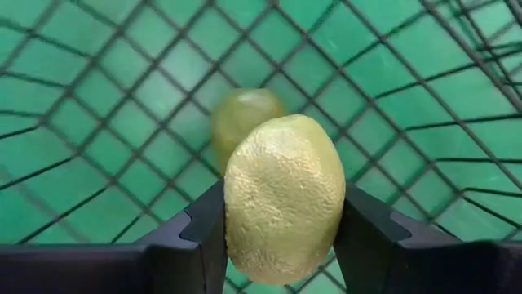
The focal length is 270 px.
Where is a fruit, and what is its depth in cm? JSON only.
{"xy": [285, 183], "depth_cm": 8.0}
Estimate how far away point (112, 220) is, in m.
0.18
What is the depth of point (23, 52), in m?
0.17
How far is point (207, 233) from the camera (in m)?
0.07
